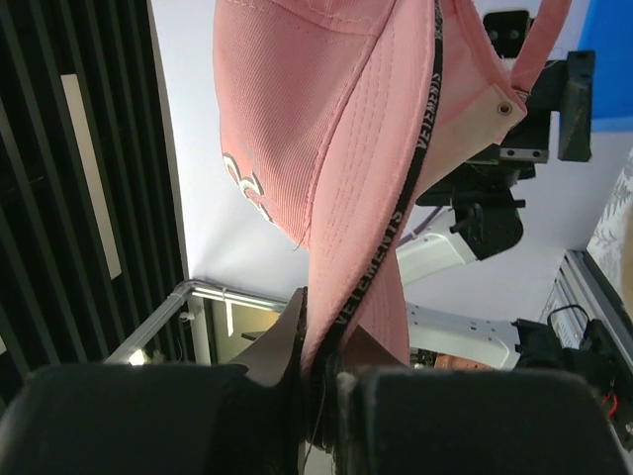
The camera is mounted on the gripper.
please estimate depth for the point at (59, 336)
a) 2.11m b) 1.40m c) 4.79m d) 3.18m
a
What's the z-distance of the point at (83, 351) from the camera?
a) 2.28m b) 9.01m c) 3.60m d) 5.69m
a
Please report the distance between the lens and the point at (446, 277).
a) 0.51m b) 0.91m
b
I'm trying to figure out if the point at (251, 251) or the point at (138, 197) is closer to the camera. Which?
a) the point at (251, 251) b) the point at (138, 197)
a
Estimate the distance between the camera and the point at (180, 269).
a) 3.09m b) 5.57m
a
If I'm looking through this camera, how far away is the point at (109, 254)?
a) 2.36m b) 1.33m c) 0.75m d) 0.42m
a
